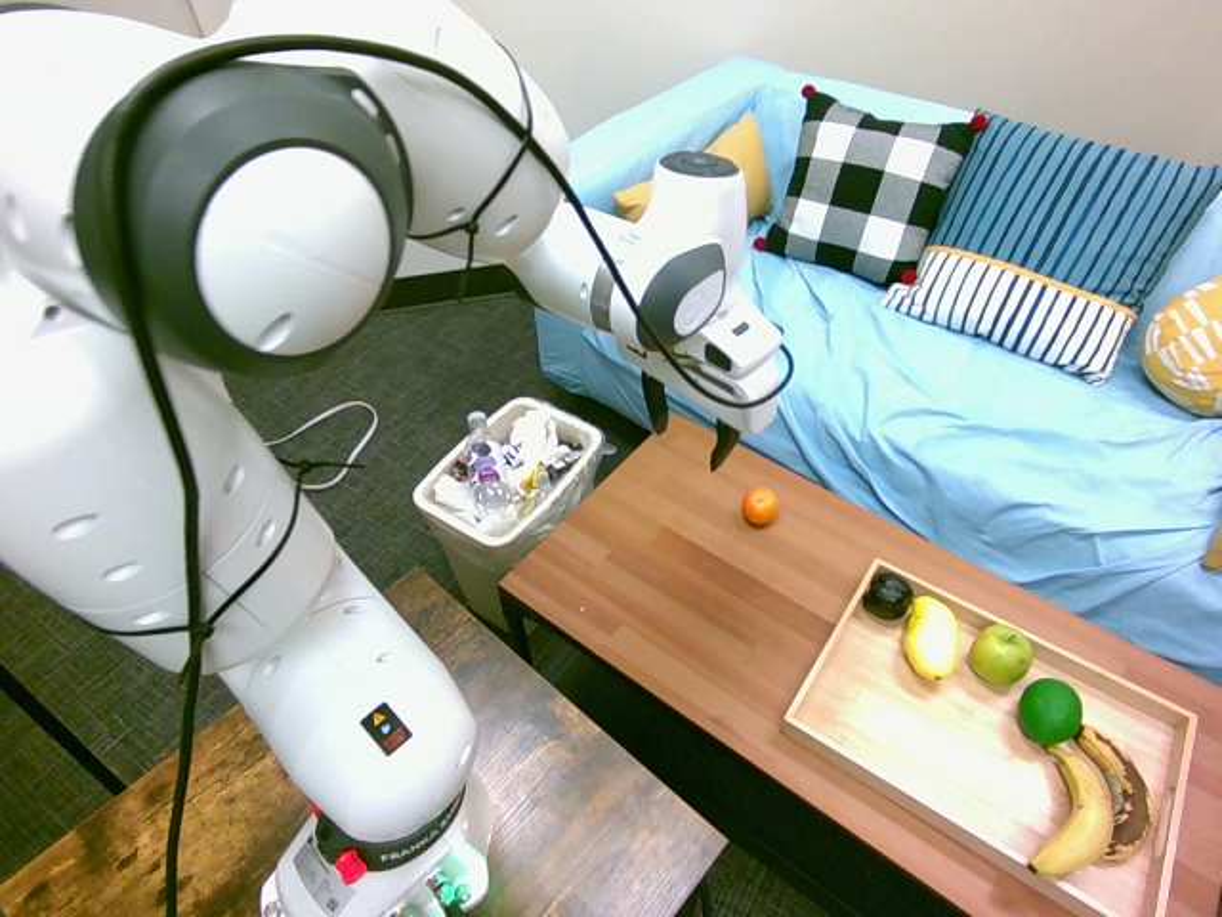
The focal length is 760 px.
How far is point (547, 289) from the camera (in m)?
0.668
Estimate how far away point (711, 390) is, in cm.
78.8
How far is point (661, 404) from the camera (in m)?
0.889
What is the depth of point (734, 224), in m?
0.664
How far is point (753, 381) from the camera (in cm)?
73.1
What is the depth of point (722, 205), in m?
0.642
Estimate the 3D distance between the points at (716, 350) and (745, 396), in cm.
5.5
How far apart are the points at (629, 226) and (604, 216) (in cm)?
2.9
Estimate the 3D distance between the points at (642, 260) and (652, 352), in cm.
22.7
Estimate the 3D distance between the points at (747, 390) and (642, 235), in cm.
19.3
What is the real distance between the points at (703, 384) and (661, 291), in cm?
20.1
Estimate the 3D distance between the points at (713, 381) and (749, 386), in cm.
5.6
